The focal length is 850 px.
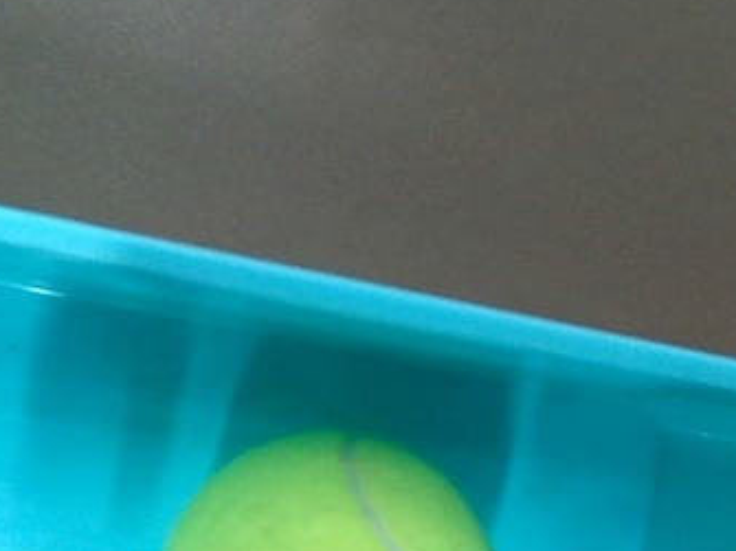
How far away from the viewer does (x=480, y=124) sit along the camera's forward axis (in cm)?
20.7

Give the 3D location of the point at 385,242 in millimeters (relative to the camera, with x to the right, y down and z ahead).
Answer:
(4, -8, 202)

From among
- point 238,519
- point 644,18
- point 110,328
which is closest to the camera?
point 238,519

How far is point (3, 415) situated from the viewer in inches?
7.37

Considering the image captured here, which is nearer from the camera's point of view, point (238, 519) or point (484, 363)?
point (238, 519)

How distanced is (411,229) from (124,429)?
8.1 cm

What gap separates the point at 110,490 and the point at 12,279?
0.05 m

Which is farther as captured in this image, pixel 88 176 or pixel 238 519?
pixel 88 176

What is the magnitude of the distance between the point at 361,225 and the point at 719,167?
93mm

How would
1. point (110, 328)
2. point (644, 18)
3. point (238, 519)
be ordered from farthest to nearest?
point (644, 18), point (110, 328), point (238, 519)

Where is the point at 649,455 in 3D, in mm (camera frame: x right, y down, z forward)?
(69, 45, 210)

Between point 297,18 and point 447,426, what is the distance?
103 millimetres

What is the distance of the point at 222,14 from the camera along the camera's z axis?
19.9 centimetres

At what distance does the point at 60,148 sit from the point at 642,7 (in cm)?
14.5

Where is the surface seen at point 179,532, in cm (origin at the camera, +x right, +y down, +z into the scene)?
(-3.5, 4.7, 15.3)

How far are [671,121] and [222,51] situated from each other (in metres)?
0.11

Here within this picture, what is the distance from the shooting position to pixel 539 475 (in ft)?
0.68

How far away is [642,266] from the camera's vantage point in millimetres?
213

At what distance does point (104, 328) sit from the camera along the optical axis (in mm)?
190

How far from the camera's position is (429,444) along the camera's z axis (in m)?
0.20

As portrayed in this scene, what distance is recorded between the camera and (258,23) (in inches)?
7.87

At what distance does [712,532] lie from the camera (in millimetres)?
189

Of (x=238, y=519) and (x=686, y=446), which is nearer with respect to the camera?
(x=238, y=519)
